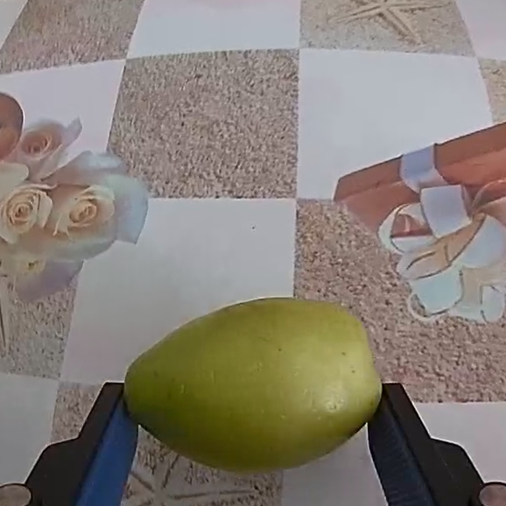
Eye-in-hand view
How far back from the lens is the green fruit near <257, 384>? No need to be exact. Tell me briefly.

10 centimetres.

Could you tell me whether the green fruit near <257, 384> would fit into a gap 7 centimetres wide? Yes or no?

yes

How much length does the green fruit near <257, 384> have? No need to be exact. Tell me briefly.

5 centimetres, roughly.

